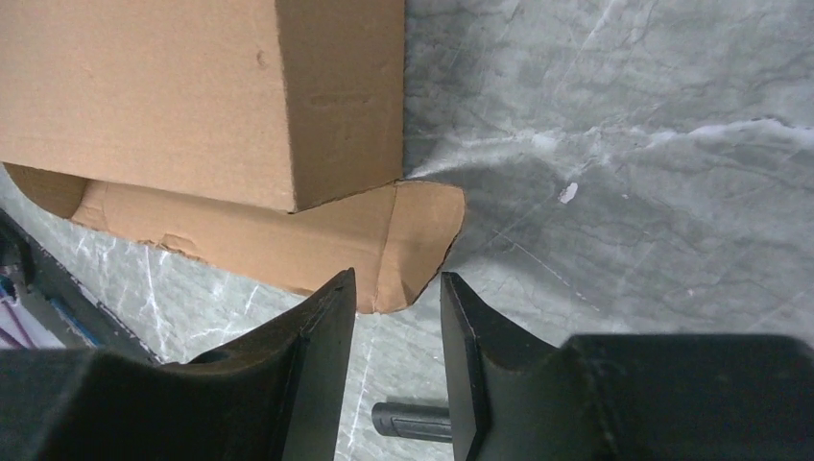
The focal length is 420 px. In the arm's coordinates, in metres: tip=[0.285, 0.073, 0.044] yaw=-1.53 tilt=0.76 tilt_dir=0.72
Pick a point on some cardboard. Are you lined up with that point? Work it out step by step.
Cardboard: pixel (225, 101)
Spot straight below the gripper: (441, 252)
Gap right in the picture ≈ -0.043 m
Gap up in the picture ≈ 0.062 m
Picture right, in the arm's axes = (cos(yaw), sin(yaw)) = (cos(-1.53), sin(-1.53)) = (0.041, -0.999)
Picture up, in the arm's axes = (-sin(yaw), cos(yaw)) = (0.999, 0.041)
Move = gap right * picture right + gap up * picture up = -0.043 * (0.041, -0.999) + 0.062 * (0.999, 0.041) = (0.060, 0.045) m
Target = tip + move = (0.285, 0.073) + (0.060, 0.045) = (0.345, 0.118) m
Length of the move = sqrt(0.060^2 + 0.045^2) = 0.075 m
Lined up (within 0.02 m)? 0.075 >= 0.02, so no
